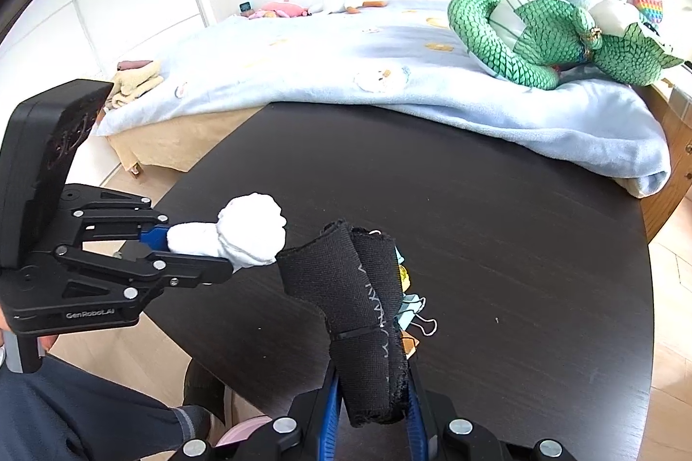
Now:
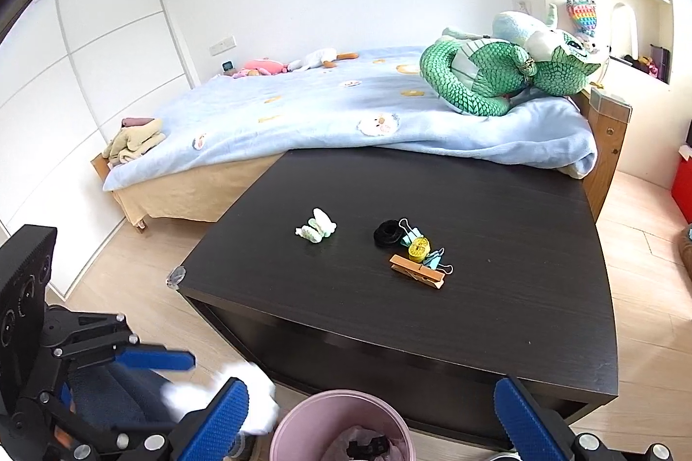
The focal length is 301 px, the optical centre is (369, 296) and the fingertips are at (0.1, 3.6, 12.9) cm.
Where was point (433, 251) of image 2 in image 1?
[412, 293]
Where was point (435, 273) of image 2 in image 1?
[405, 336]
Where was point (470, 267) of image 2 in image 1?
[463, 326]
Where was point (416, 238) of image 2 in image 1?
[394, 263]
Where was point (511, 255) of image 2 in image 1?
[532, 312]
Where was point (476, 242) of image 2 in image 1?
[481, 280]
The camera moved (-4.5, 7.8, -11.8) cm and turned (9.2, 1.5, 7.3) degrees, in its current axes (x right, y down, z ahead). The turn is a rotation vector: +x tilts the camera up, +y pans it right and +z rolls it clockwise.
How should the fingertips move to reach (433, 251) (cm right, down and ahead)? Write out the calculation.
Match in image 1: (412, 293)
Lens distortion: small
Without the rotation = (412, 293) rotated by (-9.2, -1.5, -7.3) degrees = (407, 336)
Disparity in y = 336 − 251 = 85 px
Pixels from centre = 336 − 296 = 40 px
Depth = (focal length × move down − pixels from centre × move ahead) ÷ disparity = (301 × 7.8 − 40 × (-11.8)) ÷ 85 = (2347.8 − (-472)) ÷ 85 = 2819.8 ÷ 85 = 33.2 cm
Right of the camera ≈ 7.3 cm
Down from the camera ≈ -5.1 cm
Offset = (right, down, depth) − fingertips = (7.3, -5.1, 33.2) − (0.1, 3.6, 12.9) = (7.2, -8.7, 20.3) cm
Between the fingers? no
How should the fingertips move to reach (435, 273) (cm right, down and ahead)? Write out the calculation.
Match in image 1: (405, 336)
Lens distortion: small
Without the rotation = (405, 336) rotated by (-9.2, -1.5, -7.3) degrees = (406, 382)
Disparity in y = 382 − 273 = 109 px
Pixels from centre = 382 − 296 = 86 px
Depth = (focal length × move down − pixels from centre × move ahead) ÷ disparity = (301 × 7.8 − 86 × (-11.8)) ÷ 109 = (2347.8 − (-1014.8)) ÷ 109 = 3362.6 ÷ 109 = 30.8 cm
Right of the camera ≈ 6.9 cm
Down from the camera ≈ -2.4 cm
Offset = (right, down, depth) − fingertips = (6.9, -2.4, 30.8) − (0.1, 3.6, 12.9) = (6.8, -6.0, 17.9) cm
Between the fingers? no
